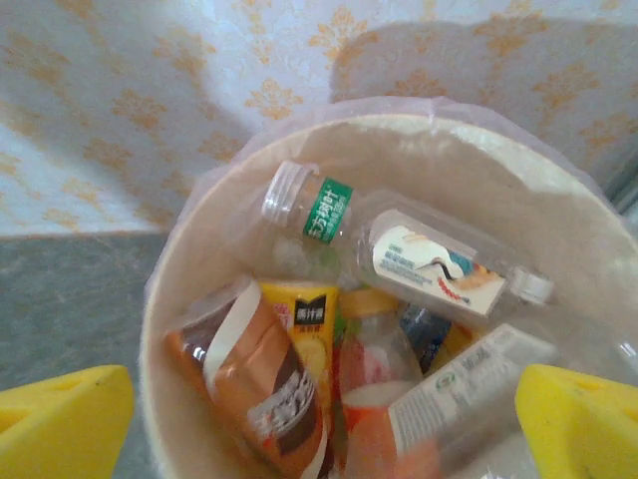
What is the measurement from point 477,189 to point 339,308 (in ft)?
0.43

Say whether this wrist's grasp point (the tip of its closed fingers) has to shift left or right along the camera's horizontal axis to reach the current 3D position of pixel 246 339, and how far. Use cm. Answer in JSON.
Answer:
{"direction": "left", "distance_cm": 3.9}

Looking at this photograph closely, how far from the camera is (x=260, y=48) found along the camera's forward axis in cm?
34.5

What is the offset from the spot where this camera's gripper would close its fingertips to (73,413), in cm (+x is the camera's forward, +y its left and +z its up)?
(-2.1, 4.7, 0.2)

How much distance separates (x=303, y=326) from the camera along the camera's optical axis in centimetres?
26.0

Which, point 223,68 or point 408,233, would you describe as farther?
point 223,68

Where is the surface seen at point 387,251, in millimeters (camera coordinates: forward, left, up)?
(224, -37, -9)

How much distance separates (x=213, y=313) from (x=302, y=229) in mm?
75

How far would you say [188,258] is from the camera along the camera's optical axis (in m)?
0.23

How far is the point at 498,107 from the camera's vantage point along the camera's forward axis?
0.40 meters

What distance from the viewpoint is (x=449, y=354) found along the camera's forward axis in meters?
0.28

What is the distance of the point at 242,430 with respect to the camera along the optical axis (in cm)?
20.4

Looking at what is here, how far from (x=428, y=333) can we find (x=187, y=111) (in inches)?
12.67

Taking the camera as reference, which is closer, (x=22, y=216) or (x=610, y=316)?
(x=610, y=316)

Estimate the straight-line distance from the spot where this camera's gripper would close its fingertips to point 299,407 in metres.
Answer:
0.13

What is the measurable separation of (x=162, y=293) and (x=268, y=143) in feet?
0.38

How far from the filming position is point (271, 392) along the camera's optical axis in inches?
7.96

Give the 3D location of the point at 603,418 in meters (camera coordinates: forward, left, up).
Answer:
(0.067, -0.049, -0.032)

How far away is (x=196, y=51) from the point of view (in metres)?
0.35

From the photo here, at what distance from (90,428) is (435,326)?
0.25 m

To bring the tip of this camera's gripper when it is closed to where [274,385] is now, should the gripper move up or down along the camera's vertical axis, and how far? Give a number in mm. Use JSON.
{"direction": "down", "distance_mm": 43}

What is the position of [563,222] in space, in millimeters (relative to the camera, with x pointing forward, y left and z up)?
(237, -147, 9)

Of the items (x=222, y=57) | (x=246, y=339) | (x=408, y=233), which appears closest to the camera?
(x=246, y=339)

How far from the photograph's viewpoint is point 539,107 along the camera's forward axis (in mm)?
396

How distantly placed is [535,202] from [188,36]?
30.9 cm

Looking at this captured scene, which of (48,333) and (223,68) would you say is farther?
(48,333)

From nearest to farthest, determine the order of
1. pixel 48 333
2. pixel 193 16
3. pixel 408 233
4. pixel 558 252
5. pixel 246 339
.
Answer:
pixel 246 339, pixel 408 233, pixel 558 252, pixel 193 16, pixel 48 333
